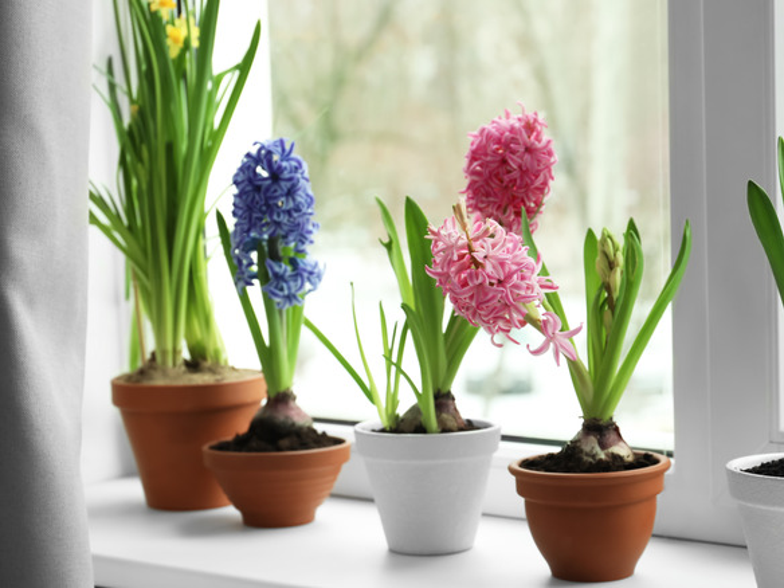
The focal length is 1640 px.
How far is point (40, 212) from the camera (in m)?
1.104
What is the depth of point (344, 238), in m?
1.529
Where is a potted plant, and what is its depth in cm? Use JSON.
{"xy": [520, 294], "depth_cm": 106.9}
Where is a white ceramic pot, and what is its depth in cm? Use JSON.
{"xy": [428, 485], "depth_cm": 121.9}
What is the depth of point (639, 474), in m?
1.120
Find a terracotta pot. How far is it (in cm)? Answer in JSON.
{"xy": [591, 518], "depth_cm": 112.3}
